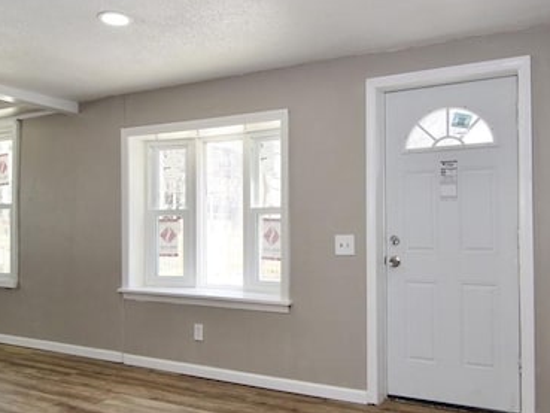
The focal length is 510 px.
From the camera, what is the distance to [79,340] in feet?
15.4

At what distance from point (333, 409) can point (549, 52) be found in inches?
98.1

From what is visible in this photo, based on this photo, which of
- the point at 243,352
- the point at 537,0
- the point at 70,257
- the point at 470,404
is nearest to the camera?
the point at 537,0

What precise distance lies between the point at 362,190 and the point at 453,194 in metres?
0.57

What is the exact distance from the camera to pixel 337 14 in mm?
2811

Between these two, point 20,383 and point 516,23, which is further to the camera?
point 20,383

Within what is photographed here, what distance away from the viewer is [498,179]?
3092 millimetres

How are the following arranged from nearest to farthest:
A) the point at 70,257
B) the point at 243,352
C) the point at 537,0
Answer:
the point at 537,0 → the point at 243,352 → the point at 70,257

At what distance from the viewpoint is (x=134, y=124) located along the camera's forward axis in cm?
445

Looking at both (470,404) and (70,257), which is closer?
(470,404)

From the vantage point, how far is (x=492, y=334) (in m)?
3.07

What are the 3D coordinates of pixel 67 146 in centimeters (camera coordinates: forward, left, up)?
(484, 193, 55)

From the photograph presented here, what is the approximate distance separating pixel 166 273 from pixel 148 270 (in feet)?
0.61

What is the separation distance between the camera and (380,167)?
3.41 m

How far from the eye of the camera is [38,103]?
442cm

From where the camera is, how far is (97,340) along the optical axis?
4578mm

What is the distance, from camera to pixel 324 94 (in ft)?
11.8

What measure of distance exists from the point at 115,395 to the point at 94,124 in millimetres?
2417

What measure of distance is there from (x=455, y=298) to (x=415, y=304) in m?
0.26

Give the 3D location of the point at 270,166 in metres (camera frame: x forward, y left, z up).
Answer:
(4.04, 0.03, 0.31)

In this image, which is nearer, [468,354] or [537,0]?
[537,0]

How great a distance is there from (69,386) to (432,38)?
350cm

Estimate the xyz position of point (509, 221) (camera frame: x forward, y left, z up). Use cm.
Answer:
(305, -140, -9)
